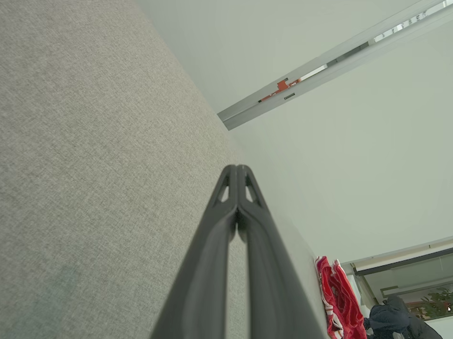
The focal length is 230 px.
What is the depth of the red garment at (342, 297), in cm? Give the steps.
Actual size ~ 7.4 cm
Edges: (323, 301), (354, 295)
Apparent size = sqrt((354 - 323)**2 + (301 - 295)**2) = 32 px
Depth = focal length * actual size / apparent size = 230 * 7.4 / 32 = 53.2 cm
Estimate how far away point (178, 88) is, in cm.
35.5
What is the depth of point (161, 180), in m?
0.240
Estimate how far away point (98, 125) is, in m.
0.204
